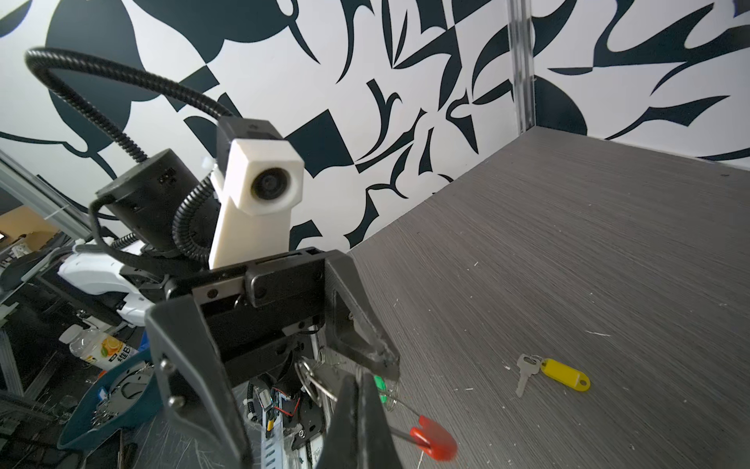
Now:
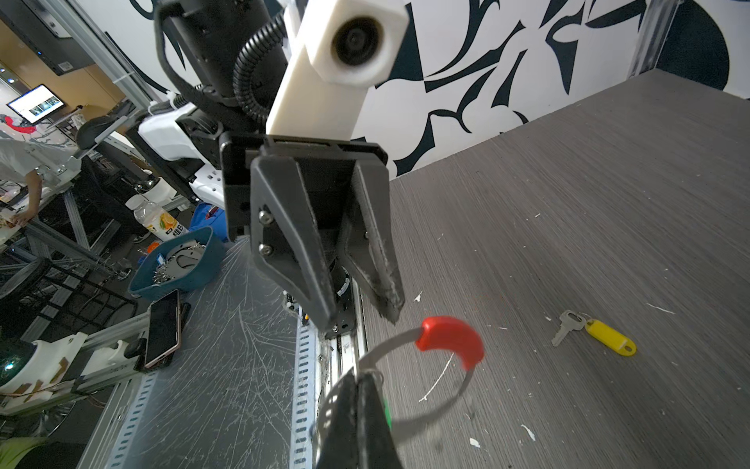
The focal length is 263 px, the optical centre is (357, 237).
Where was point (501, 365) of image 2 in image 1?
[476, 434]
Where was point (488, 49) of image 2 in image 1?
[402, 132]
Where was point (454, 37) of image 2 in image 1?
[371, 129]
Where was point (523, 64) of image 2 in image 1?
[434, 138]
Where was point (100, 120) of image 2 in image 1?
[31, 255]
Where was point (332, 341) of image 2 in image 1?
[300, 451]
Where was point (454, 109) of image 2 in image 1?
[387, 182]
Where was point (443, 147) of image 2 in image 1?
[386, 214]
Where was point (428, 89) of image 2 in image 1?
[360, 170]
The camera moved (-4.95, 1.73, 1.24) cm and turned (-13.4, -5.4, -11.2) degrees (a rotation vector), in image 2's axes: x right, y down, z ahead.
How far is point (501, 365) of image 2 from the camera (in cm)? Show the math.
Same point in image 1: (476, 434)
Lens distortion: small, but non-square pixels can throw off triangulation
Depth ≈ 34.2 cm
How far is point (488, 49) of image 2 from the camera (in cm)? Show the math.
Same point in image 1: (402, 132)
Lens distortion: small, but non-square pixels can throw off triangulation
Depth ≈ 56.1 cm
